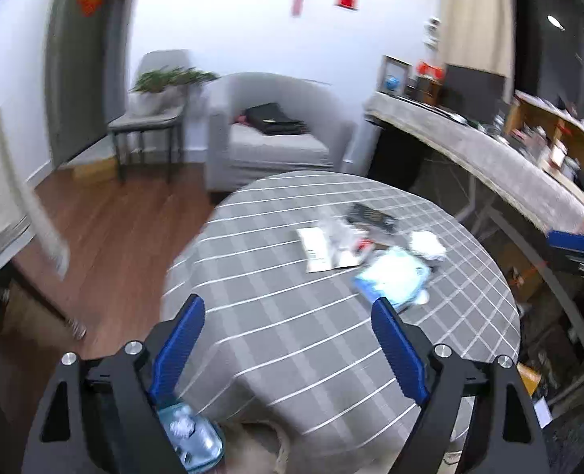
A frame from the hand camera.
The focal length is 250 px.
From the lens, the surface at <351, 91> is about 1517 millimetres away.
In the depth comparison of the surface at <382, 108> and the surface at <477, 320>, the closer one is the surface at <477, 320>.
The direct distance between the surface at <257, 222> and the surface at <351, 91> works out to 1641 millimetres.
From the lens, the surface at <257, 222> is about 325 millimetres away.
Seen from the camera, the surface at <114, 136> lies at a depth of 1023 millimetres.
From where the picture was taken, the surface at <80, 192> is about 1154 millimetres away.
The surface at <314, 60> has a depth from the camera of 1344 millimetres.
